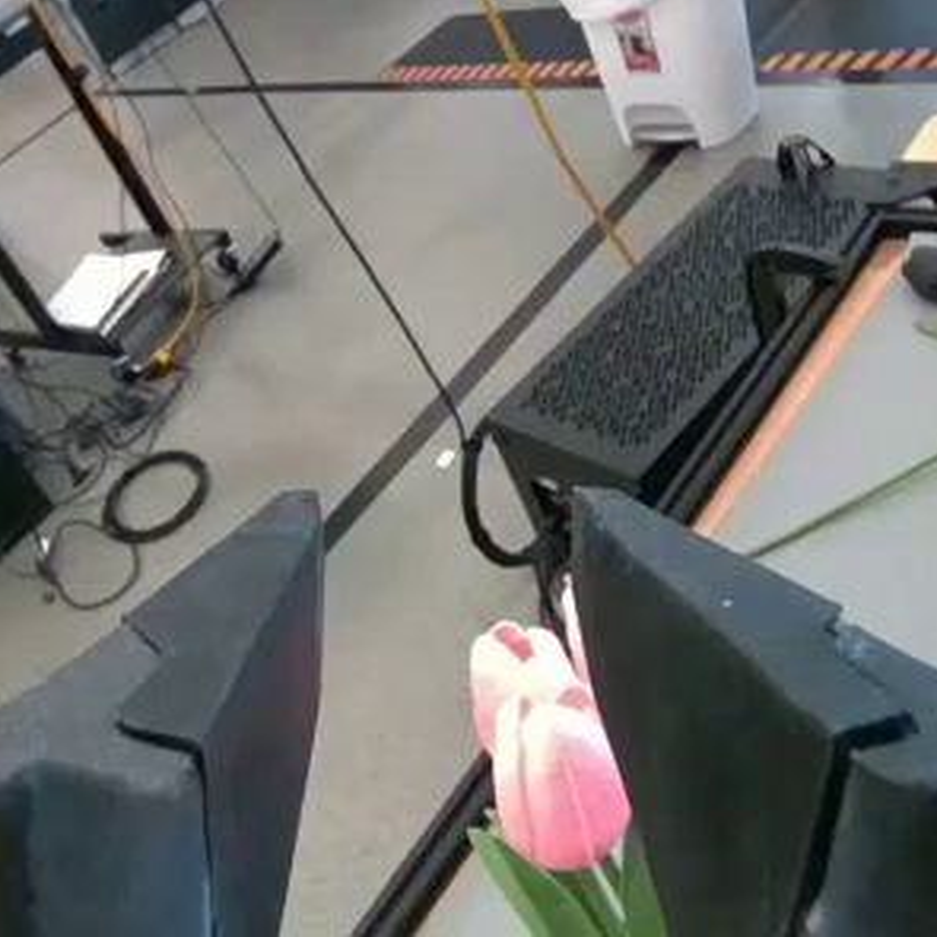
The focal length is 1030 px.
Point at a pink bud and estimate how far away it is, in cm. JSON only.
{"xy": [560, 798], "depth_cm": 24.3}
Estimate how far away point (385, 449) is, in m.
2.23
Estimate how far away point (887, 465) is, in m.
0.65
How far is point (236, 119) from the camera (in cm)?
414.3
